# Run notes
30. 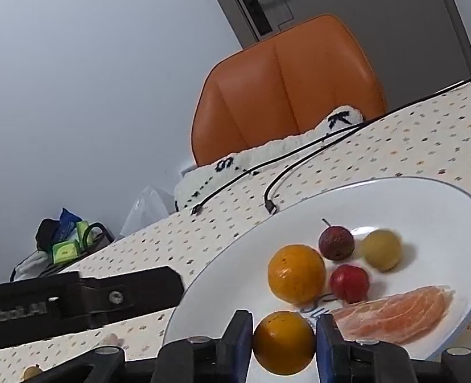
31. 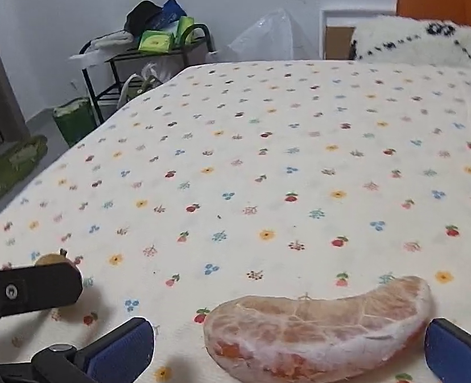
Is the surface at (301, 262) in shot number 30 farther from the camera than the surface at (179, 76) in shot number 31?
No
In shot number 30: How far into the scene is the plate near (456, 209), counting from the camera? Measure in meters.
0.22 m
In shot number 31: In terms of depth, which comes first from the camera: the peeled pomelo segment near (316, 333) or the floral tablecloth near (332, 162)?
The peeled pomelo segment
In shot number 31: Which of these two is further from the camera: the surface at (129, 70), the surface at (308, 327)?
The surface at (129, 70)
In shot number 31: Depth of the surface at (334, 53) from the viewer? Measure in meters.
1.48 m
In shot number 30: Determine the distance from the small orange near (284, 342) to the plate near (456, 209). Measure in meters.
0.16 m
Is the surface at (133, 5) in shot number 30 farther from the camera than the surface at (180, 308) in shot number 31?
Yes
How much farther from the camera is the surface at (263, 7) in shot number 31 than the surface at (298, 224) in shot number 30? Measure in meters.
1.29 m
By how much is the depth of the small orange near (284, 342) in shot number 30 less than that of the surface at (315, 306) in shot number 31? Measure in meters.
0.03 m
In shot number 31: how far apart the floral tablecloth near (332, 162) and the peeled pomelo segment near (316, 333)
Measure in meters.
0.14 m
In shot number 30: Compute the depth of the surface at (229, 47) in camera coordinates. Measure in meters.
1.67 m
